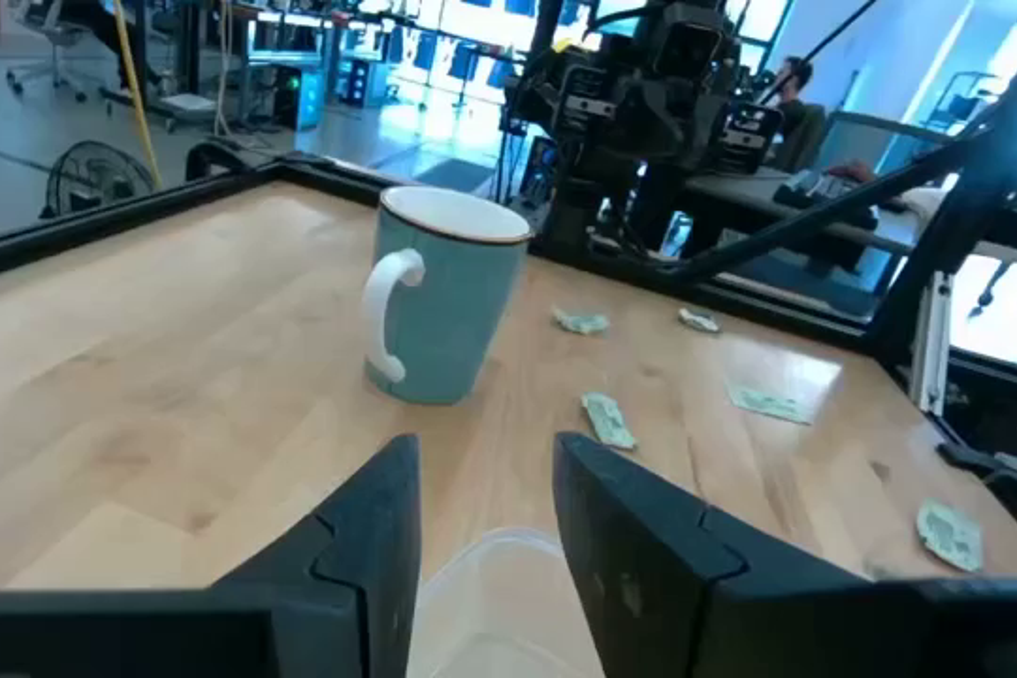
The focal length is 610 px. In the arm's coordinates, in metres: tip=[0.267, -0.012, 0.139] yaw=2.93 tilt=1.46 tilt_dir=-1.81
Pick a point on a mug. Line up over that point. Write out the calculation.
Mug: at (452, 238)
Where the gripper would land: below the image
Offset right in the image: about 0.011 m
Offset up in the image: about 0.234 m
Image right, in the arm's axes = (cos(yaw), sin(yaw)) = (cos(2.93), sin(2.93)) = (-0.978, 0.210)
Image up, in the arm's axes = (-sin(yaw), cos(yaw)) = (-0.210, -0.978)
Move = offset right * image right + offset up * image up = 0.011 * (-0.978, 0.210) + 0.234 * (-0.210, -0.978) = (-0.060, -0.227) m
New position = tip + move = (0.267, -0.012) + (-0.060, -0.227) = (0.207, -0.239) m
Length of the move = sqrt((-0.060)^2 + (-0.227)^2) = 0.235 m
Lined up before moving (within 0.02 m)? 0.235 >= 0.02, so no
